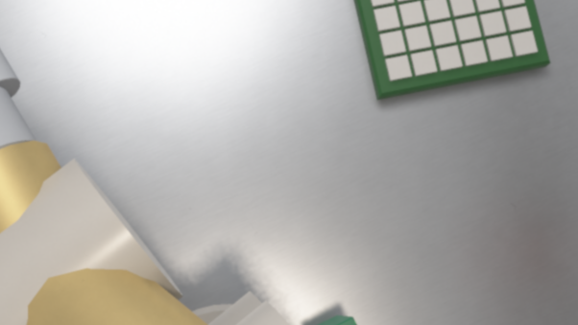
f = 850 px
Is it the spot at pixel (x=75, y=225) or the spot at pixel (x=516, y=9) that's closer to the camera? The spot at pixel (x=75, y=225).
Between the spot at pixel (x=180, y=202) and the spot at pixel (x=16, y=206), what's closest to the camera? The spot at pixel (x=16, y=206).
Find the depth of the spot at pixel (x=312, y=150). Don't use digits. Twenty-five inches.
